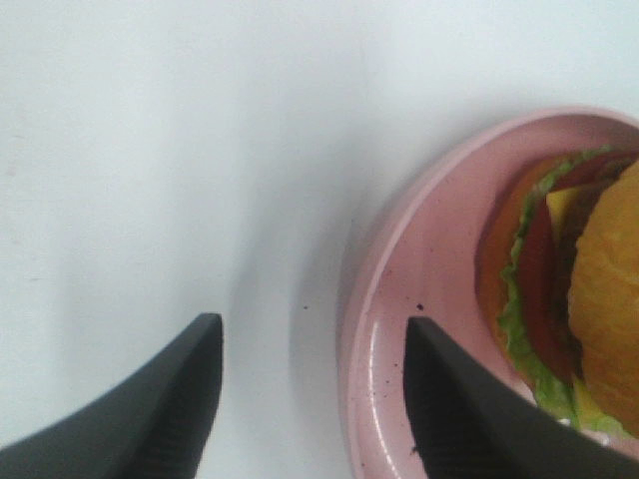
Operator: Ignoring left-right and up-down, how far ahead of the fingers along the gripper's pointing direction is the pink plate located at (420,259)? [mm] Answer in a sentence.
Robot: Along where the gripper points, the separation between its tips and the pink plate is 84 mm.
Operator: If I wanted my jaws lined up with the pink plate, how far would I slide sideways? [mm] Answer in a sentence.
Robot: Seen from the wrist camera, the pink plate is offset from the fingertips by 43 mm to the right.
